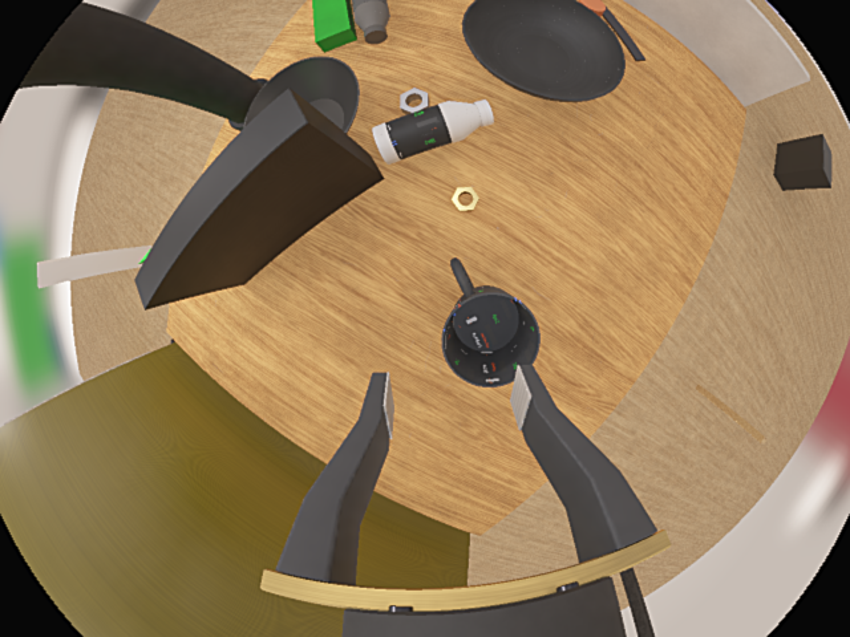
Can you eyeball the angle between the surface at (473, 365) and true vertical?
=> Approx. 3 deg
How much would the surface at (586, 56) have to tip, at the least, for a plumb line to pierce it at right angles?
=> Approx. 31 deg
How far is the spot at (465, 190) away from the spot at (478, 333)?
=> Approx. 6.5 inches
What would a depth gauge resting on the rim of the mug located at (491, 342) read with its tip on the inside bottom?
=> Approx. 3.2 inches
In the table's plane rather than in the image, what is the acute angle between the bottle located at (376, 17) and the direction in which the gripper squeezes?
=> Approx. 82 deg
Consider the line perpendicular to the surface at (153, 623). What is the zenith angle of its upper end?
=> Approx. 90 deg
